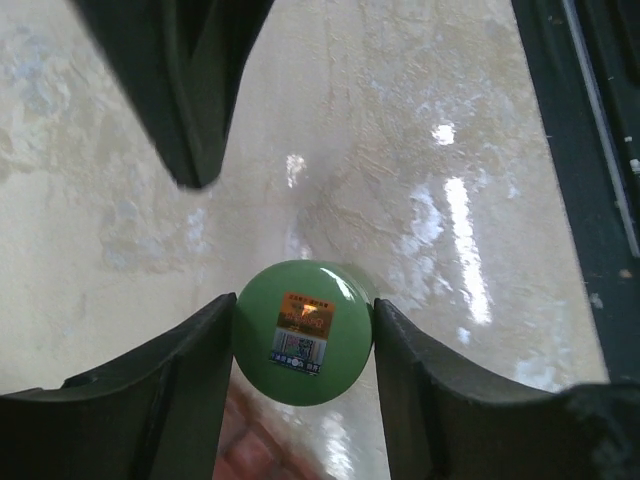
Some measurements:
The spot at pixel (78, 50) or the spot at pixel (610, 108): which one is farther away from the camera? the spot at pixel (78, 50)
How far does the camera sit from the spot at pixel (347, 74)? around 256 millimetres
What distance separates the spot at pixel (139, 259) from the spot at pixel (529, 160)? around 256 millimetres
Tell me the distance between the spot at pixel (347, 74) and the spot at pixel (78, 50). around 203 millimetres
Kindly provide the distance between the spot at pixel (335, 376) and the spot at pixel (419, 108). around 184 millimetres
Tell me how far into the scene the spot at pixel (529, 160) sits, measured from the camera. around 234 millimetres
